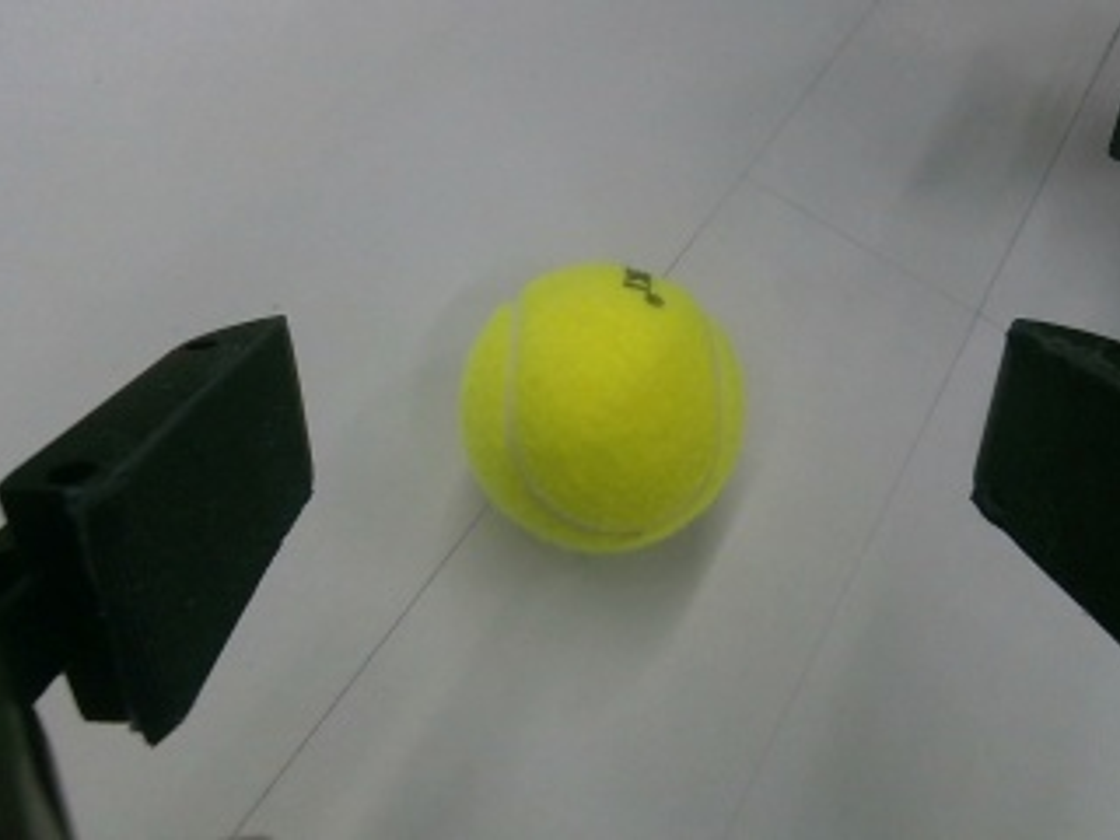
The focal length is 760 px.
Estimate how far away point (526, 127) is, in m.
0.264
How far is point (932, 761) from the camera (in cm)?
19.0
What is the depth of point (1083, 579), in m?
0.079
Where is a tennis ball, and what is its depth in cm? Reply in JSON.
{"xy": [603, 386], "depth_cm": 15.0}
